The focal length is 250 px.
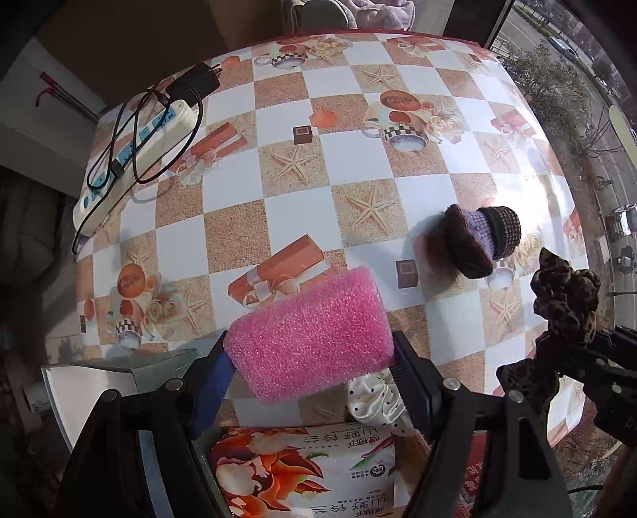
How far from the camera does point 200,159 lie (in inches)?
9.43

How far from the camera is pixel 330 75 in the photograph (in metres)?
0.241

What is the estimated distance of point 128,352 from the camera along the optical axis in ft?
0.736

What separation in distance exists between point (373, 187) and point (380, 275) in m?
0.086

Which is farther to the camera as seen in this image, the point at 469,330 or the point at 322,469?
the point at 469,330

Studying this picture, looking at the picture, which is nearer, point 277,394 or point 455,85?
point 277,394

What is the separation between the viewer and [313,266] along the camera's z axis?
22.0 centimetres

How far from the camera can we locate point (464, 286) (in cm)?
20.8

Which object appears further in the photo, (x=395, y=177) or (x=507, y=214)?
(x=395, y=177)

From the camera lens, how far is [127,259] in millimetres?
235

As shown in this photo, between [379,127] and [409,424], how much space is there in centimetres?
28.4

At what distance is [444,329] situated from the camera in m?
0.206

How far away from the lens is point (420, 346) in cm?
20.6

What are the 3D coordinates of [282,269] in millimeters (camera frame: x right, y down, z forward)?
(-27, -2, 221)

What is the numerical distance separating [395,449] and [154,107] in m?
0.520

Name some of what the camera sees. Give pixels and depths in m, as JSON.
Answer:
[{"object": "floral tissue pack", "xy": [306, 466], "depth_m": 0.142}, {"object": "grey open box", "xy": [116, 372], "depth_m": 0.125}, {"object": "pink sponge", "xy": [308, 332], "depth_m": 0.094}, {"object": "checkered tablecloth", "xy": [358, 167], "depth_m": 0.226}]

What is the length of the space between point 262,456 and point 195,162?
303 millimetres

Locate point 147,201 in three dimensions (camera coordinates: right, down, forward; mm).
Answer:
(-201, -86, 240)
